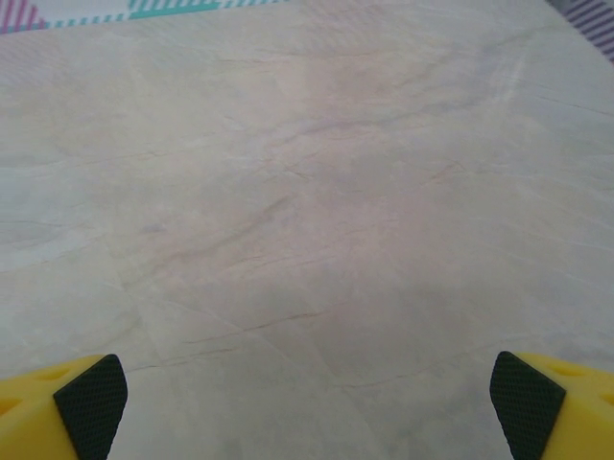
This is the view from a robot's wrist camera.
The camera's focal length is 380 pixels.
Q1. Now determine: point (354, 146) or point (289, 62), which is farther from the camera?
A1. point (289, 62)

Q2. Quick one: depth of point (256, 137)? In cm, please. Digits only.
A2. 24

Q3. point (185, 107) or point (293, 419) nearer to camera
A3. point (293, 419)

Q4. distance camera point (414, 394)
In cm, please. Digits only.
A4. 15

Q5. What's the spatial distance between point (293, 419) and point (354, 146)? In cm, please. Digits only.
A5. 16

Q6. Checking: how far is point (414, 394) from point (185, 107)? In cm, please. Digits only.
A6. 23

Q7. Depth of point (77, 233) from the viewer? In cm, please. Digits only.
A7. 20

Q8. What's the length of the vector from point (289, 62) to point (77, 233)? In cm, please. Digits only.
A8. 19

